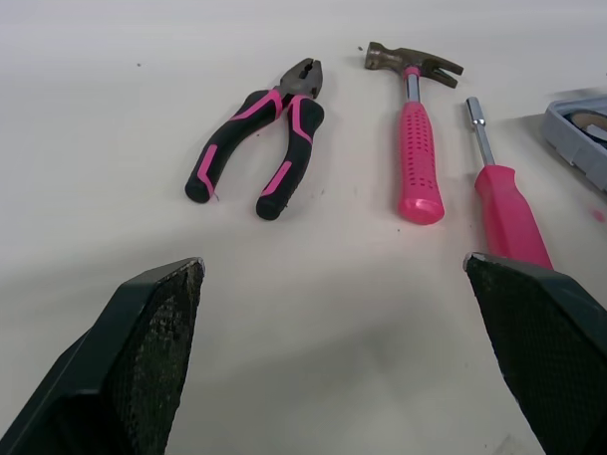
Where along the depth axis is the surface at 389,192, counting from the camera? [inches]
Seen from the camera, the surface at 389,192 lies at a depth of 8.2 inches.
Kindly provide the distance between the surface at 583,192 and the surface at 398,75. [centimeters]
The surface at 583,192 and the surface at 398,75 sit about 14.8 centimeters from each other.
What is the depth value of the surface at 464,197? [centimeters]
The surface at 464,197 has a depth from the camera of 21.0 centimeters.
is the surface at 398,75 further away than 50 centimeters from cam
No.
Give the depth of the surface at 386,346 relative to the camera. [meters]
The camera sees the surface at 386,346 at a depth of 0.149 meters.
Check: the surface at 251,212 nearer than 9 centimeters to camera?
No.
